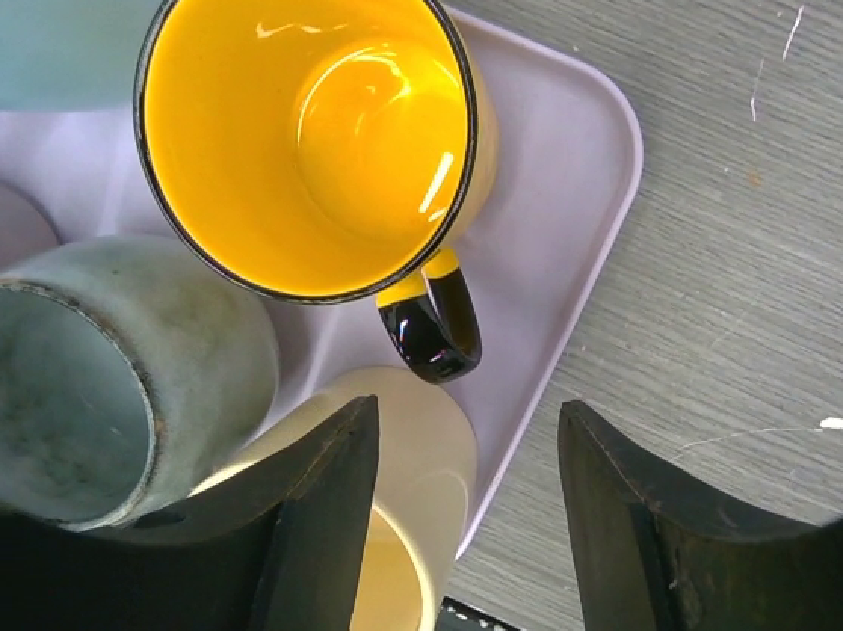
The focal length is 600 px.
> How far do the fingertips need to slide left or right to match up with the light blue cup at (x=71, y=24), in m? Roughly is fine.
Left by 0.11 meters
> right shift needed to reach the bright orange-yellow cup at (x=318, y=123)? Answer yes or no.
No
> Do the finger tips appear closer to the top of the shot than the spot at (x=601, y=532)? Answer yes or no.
Yes
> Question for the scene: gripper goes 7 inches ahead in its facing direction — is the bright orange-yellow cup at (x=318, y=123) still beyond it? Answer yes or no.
No
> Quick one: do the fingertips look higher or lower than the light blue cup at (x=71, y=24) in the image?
Lower
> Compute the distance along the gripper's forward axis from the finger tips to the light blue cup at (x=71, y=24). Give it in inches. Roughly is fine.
About 4 inches
